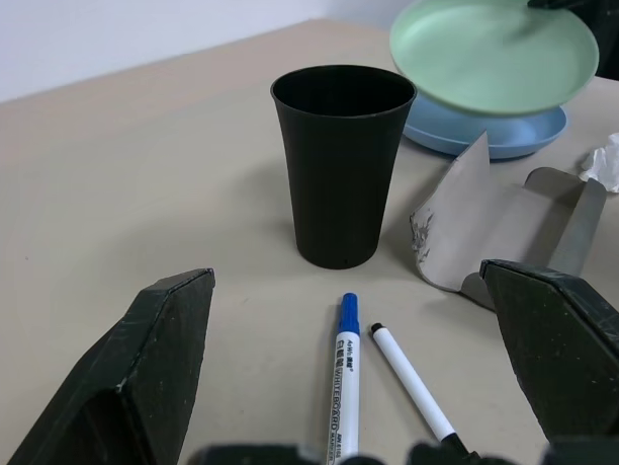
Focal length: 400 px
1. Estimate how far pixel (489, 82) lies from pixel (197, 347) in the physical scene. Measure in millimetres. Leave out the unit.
385
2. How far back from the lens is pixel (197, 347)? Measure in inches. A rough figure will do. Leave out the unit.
3
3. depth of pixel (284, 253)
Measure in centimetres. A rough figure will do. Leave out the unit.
29
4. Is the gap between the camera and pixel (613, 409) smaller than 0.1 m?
yes
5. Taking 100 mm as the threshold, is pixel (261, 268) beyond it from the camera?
yes
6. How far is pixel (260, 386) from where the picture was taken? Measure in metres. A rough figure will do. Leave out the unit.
0.21
